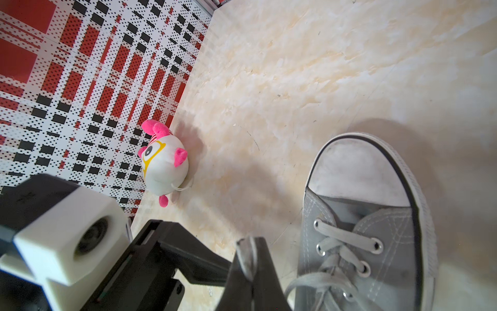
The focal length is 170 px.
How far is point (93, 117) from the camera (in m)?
0.49
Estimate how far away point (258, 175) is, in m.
0.25
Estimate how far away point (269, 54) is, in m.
0.31
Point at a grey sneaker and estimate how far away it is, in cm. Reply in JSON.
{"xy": [368, 264], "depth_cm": 11.5}
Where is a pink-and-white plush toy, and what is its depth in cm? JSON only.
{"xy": [164, 154], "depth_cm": 34.8}
